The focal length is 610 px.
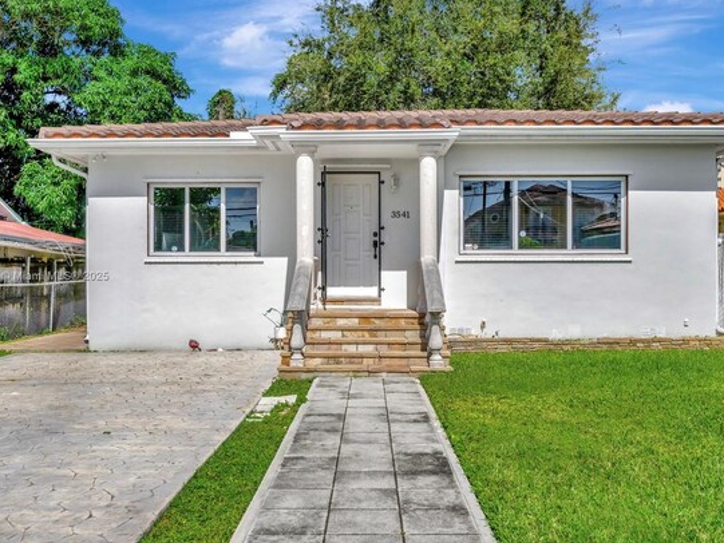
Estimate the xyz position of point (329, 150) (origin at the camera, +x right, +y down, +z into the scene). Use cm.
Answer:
(-55, -206, 1040)

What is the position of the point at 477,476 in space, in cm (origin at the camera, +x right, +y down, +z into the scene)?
(81, 145, 428)

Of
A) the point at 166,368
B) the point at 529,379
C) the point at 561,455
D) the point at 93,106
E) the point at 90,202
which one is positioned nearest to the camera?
the point at 561,455

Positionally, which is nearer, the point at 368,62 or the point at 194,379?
the point at 194,379

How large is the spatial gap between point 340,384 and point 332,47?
62.2 feet

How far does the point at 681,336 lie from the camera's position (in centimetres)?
1075

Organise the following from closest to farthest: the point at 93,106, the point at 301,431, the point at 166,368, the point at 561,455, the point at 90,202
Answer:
the point at 561,455 < the point at 301,431 < the point at 166,368 < the point at 90,202 < the point at 93,106

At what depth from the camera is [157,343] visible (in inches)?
442

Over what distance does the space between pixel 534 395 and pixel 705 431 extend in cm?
191

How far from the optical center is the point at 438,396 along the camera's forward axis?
7.11 meters

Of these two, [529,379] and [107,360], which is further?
[107,360]

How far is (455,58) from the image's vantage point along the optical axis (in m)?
22.5

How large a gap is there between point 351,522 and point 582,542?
4.21 ft

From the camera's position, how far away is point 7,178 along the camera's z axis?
26230 mm

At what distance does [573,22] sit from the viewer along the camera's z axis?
956 inches

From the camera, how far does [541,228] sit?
10912mm

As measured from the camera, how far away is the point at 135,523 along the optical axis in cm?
366

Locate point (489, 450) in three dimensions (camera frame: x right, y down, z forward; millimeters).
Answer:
(1028, 1446, 4908)

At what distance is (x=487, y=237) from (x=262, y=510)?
8.03 m

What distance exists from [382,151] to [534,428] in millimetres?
6165

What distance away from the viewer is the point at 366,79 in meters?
22.6

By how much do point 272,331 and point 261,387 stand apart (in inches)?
128

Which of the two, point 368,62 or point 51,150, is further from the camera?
point 368,62
